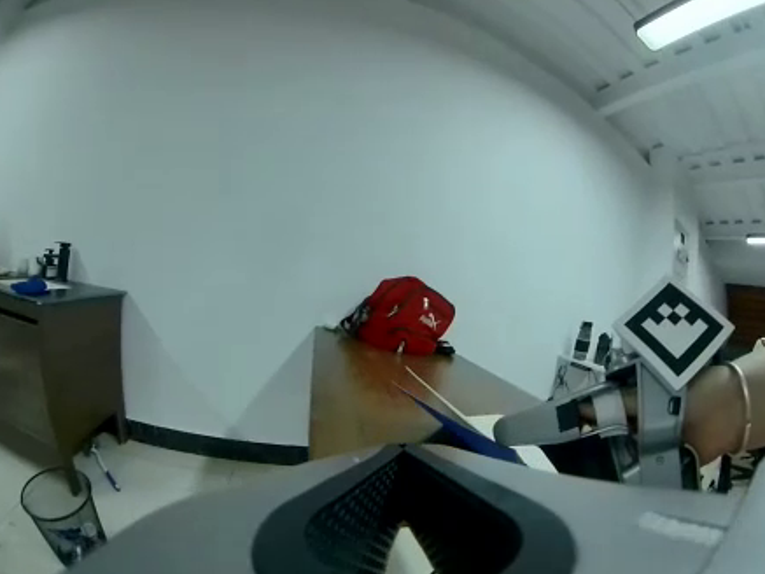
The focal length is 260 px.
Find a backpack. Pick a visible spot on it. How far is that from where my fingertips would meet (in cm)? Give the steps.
Where the fingertips would meet: pixel (410, 442), depth ≈ 11.0 cm
Backpack: pixel (405, 319), depth ≈ 95.4 cm
Forward = object depth − fingertip depth = 95.4 − 11.0 = 84.4 cm
Right of the fingertips ≈ 4.0 cm
Down from the fingertips ≈ -6.1 cm
Distance = √(forward² + right² + down²) = √(84.4² + 4.0² + (-6.1)²) = 84.7 cm
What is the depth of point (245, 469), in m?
1.098
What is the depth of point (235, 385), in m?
1.047
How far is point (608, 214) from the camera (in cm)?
152.3
